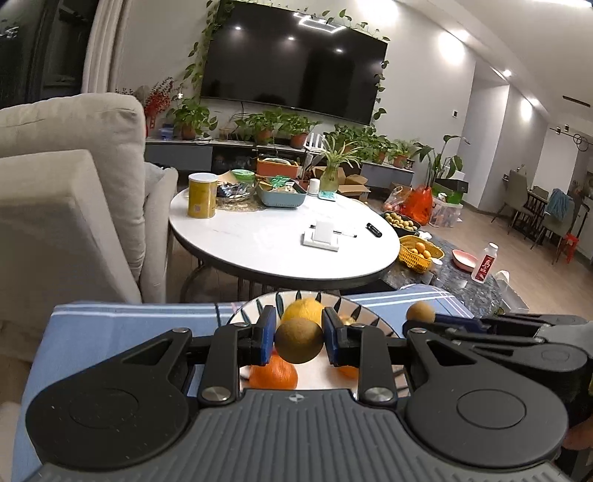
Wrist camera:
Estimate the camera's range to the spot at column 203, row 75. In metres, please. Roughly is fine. 1.9 m.
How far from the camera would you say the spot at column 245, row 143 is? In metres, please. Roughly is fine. 2.2 m.
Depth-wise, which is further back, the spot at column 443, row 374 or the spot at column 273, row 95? The spot at column 273, row 95.
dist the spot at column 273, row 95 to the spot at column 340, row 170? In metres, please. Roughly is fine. 0.9 m.
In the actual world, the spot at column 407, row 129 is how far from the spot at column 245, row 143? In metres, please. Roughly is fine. 1.8 m.
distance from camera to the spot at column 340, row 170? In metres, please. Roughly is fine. 2.4 m.
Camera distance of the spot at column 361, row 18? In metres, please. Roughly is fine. 1.9 m.
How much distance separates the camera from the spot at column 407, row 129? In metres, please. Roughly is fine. 2.7 m.
